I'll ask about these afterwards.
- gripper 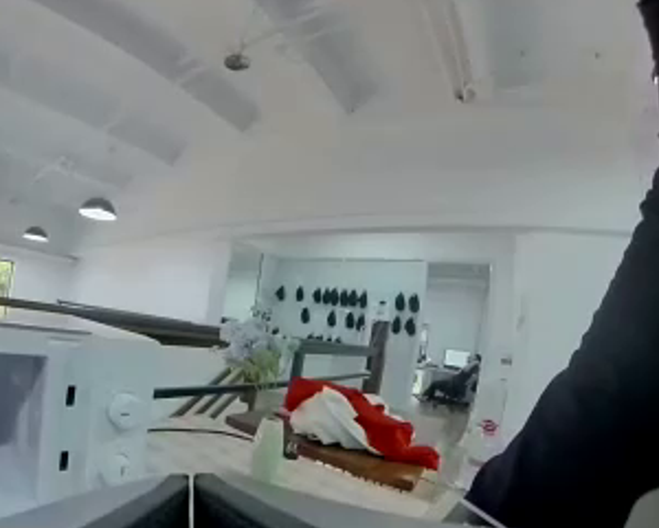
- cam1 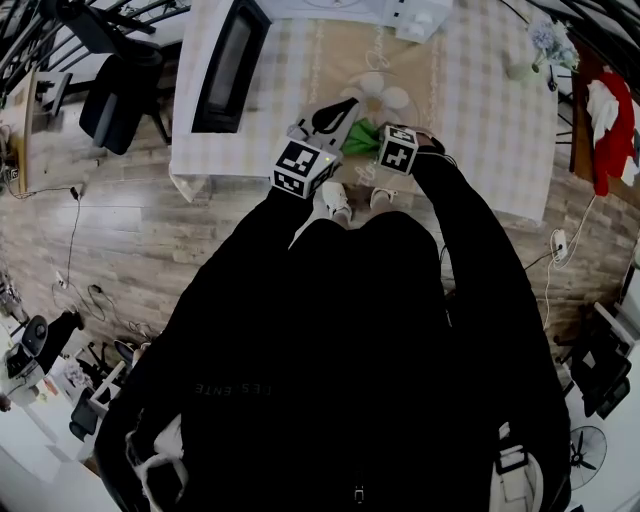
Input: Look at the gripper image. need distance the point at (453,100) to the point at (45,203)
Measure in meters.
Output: 6.30 m.
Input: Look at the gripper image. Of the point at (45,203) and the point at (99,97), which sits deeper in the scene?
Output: The point at (45,203).
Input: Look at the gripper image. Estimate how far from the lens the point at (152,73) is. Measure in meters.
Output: 3.09 m.
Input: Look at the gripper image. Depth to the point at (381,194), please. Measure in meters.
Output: 3.57 m.
